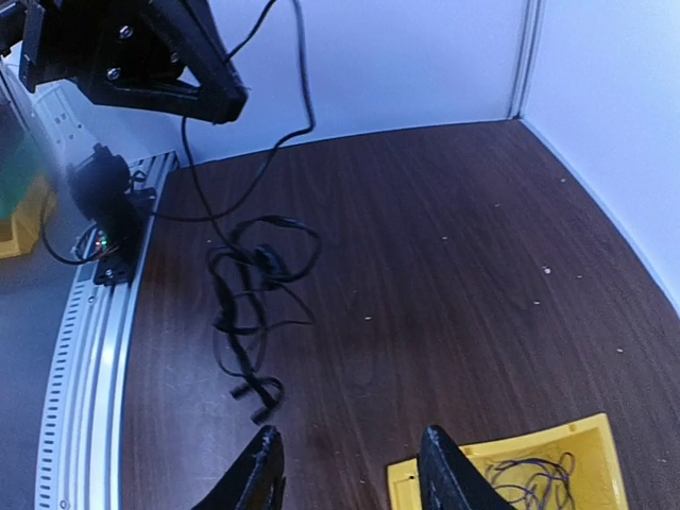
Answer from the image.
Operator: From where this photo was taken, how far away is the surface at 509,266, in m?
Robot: 0.417 m
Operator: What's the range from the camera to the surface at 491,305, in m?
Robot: 0.384 m
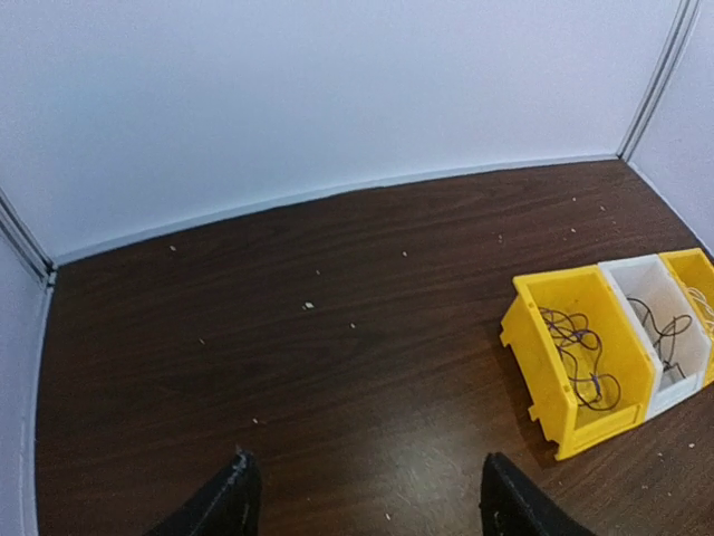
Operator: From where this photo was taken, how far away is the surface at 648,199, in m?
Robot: 0.604 m
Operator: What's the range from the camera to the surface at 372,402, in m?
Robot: 0.352 m
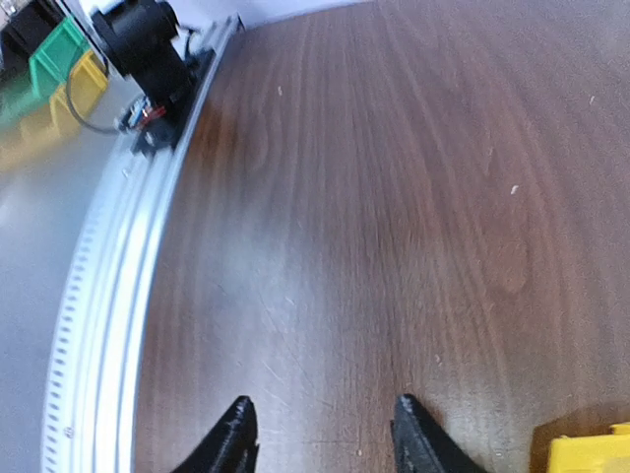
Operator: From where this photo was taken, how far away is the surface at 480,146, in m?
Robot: 0.235 m
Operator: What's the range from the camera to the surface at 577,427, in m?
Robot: 0.130 m
